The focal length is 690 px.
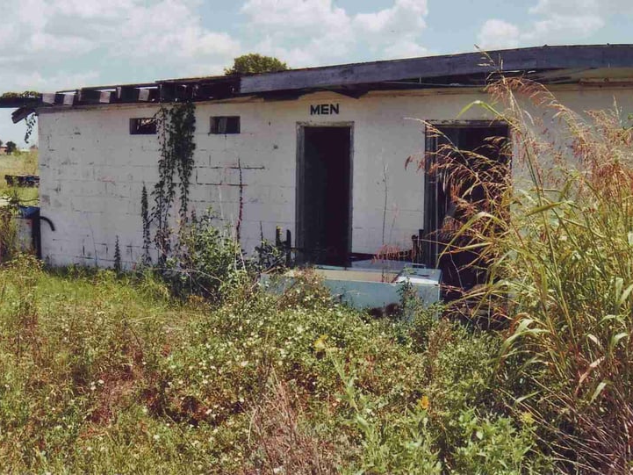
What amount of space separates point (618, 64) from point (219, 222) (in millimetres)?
5644

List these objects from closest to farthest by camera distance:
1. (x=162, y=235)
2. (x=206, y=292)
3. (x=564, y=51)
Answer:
1. (x=564, y=51)
2. (x=206, y=292)
3. (x=162, y=235)

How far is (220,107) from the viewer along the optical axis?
9.90m

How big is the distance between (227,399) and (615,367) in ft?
8.37

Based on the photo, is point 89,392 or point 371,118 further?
point 371,118

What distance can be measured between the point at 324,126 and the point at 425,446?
641 centimetres

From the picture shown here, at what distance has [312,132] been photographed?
31.3ft

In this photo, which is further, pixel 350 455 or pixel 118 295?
pixel 118 295

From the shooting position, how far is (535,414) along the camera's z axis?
3.81 metres

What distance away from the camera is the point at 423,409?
11.8 feet

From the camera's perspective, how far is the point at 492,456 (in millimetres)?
3223

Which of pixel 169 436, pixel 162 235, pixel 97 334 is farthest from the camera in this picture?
pixel 162 235

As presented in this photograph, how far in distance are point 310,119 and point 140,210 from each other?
10.6 feet

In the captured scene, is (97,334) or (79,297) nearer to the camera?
(97,334)

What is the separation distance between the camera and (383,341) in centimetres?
558

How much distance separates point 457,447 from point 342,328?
2.24 metres

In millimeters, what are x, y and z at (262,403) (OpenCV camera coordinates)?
(-321, 995, 4144)

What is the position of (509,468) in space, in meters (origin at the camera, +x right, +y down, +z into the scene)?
(0.91, 1.09, 3.28)

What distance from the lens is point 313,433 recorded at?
3.84 metres

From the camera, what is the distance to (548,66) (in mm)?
6747

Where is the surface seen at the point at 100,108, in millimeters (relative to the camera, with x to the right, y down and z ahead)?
(-3458, -2066, 11020)

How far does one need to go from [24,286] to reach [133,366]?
224 cm

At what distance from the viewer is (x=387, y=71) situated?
765 cm
